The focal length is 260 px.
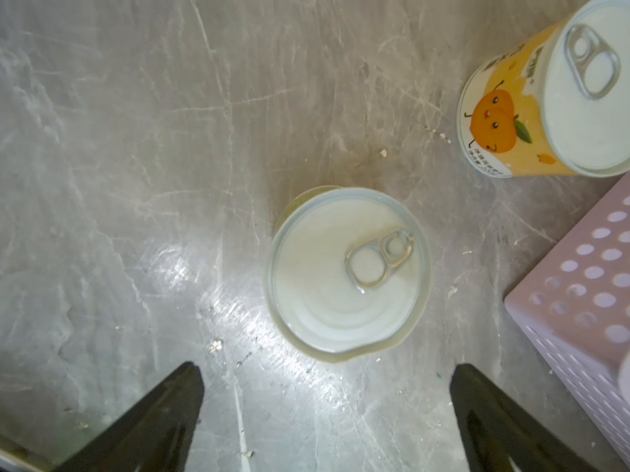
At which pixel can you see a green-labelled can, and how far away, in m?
(349,274), 0.116 m

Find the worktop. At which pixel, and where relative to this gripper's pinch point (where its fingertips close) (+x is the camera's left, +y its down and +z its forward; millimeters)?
(106, 203), offset (125, -66, 61)

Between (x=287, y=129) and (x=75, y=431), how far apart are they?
0.229 metres

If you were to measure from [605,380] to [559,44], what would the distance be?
0.511 feet

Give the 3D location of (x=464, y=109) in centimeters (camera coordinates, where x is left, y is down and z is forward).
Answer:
(-9.6, -7.6, 16.3)

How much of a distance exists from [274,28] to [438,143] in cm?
12.1

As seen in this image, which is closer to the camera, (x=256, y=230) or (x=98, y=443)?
(x=98, y=443)

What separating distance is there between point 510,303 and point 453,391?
0.435ft

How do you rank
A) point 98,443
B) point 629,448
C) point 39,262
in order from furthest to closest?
point 629,448 → point 39,262 → point 98,443

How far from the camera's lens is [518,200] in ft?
0.604

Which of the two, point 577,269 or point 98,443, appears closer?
point 98,443

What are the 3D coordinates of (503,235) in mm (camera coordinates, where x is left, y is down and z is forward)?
(-137, -1, 188)

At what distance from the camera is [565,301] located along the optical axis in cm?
15.6

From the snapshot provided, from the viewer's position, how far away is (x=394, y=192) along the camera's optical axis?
0.175 metres

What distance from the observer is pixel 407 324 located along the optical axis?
0.409ft

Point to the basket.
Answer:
(617, 265)

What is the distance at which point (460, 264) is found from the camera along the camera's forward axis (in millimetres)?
188

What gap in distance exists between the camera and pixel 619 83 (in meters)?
0.117

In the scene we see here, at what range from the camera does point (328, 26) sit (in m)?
0.153

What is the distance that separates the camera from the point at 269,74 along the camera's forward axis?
15.4 centimetres
